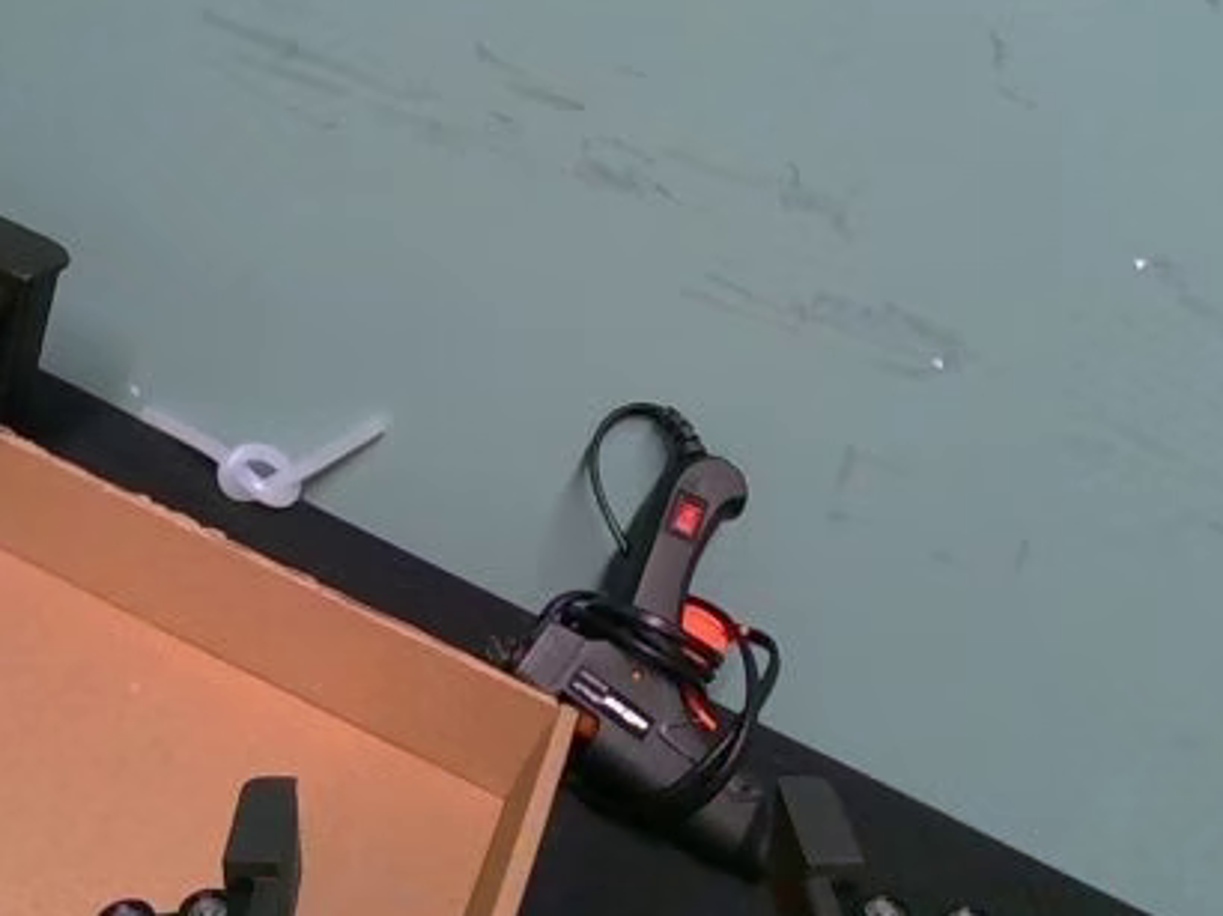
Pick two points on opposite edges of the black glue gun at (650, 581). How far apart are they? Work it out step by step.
True size ≈ 13.4 cm
Endpoints: (637, 821), (660, 407)
Size in the image = √((660 - 637)² + (821 - 407)²) = 415 px
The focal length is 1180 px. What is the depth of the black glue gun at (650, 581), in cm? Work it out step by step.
Distance = focal length · true size / size in the image = 1180 · 13.4 / 415 = 38.1 cm
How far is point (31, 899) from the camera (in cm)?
26.9
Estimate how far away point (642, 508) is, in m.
0.409
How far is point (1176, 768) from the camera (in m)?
0.390
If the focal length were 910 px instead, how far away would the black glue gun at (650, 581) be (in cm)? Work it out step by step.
Distance = focal length · true size / size in the image = 910 · 13.4 / 415 = 29.4 cm
